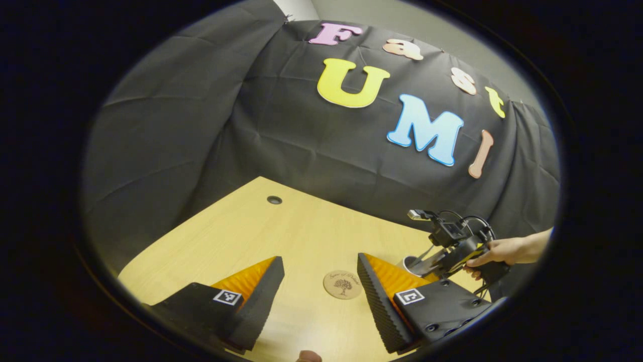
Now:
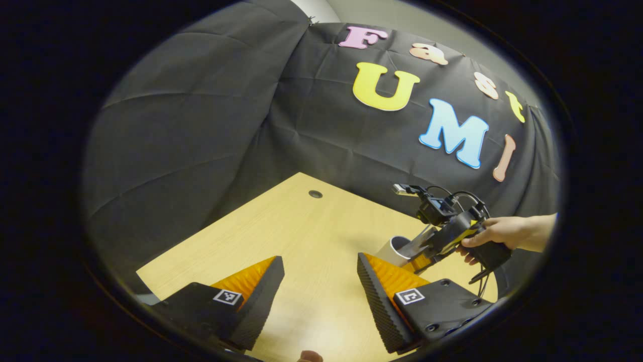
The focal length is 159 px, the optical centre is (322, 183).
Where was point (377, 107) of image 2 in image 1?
[342, 104]
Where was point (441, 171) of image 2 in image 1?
[411, 169]
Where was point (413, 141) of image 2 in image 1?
[380, 139]
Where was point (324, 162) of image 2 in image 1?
[287, 164]
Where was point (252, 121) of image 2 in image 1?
[214, 124]
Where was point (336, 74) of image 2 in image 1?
[302, 72]
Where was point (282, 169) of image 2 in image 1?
[243, 173]
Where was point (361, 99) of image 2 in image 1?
[326, 97]
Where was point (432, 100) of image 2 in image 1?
[402, 96]
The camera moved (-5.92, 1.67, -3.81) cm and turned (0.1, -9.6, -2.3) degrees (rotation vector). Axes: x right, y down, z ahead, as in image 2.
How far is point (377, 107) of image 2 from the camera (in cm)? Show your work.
Match in image 1: (342, 104)
Lens distortion: too large to triangulate
Estimated depth ≈ 76.9 cm
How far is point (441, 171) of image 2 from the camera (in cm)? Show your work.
Match in image 1: (411, 169)
Lens distortion: too large to triangulate
Estimated depth ≈ 70.6 cm
